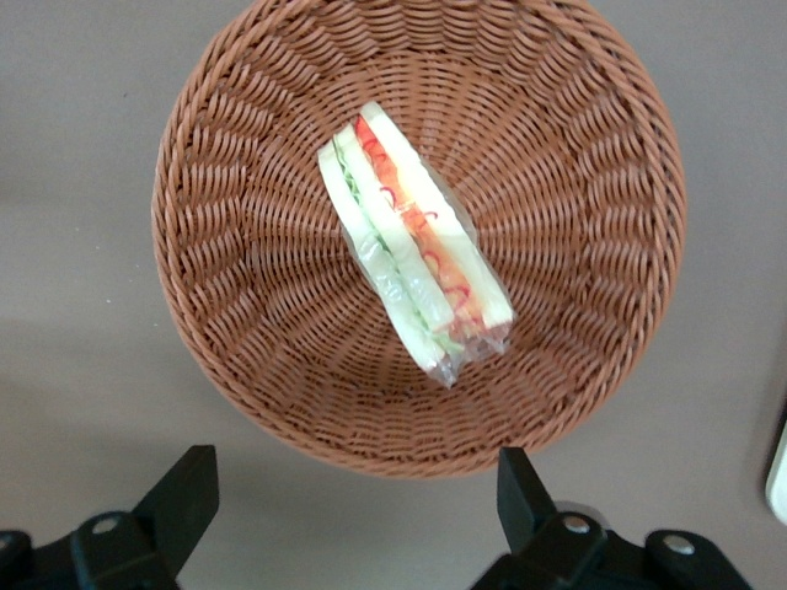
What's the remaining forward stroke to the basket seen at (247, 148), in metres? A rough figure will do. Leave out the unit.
0.15
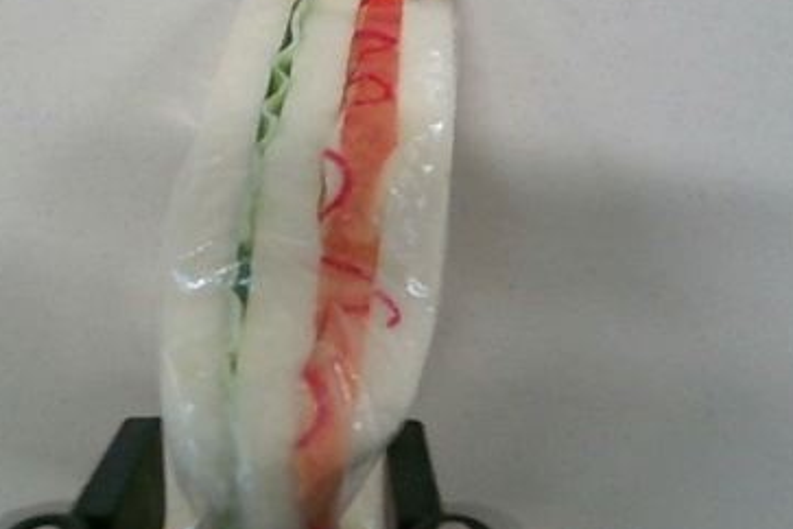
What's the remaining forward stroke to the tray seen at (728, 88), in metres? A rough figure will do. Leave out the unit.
0.05
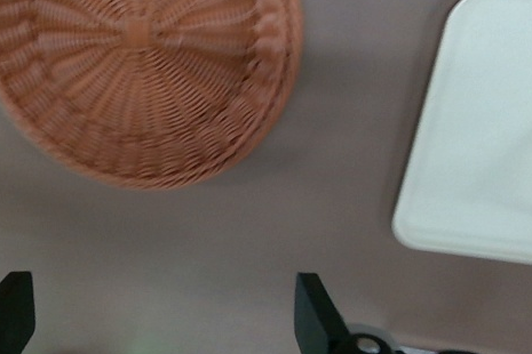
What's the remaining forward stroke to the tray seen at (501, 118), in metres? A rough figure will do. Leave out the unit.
0.26
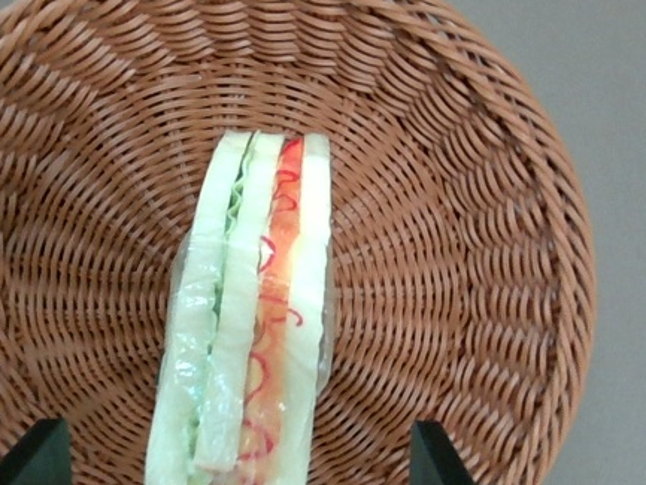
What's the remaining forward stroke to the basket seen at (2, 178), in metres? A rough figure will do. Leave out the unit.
0.10
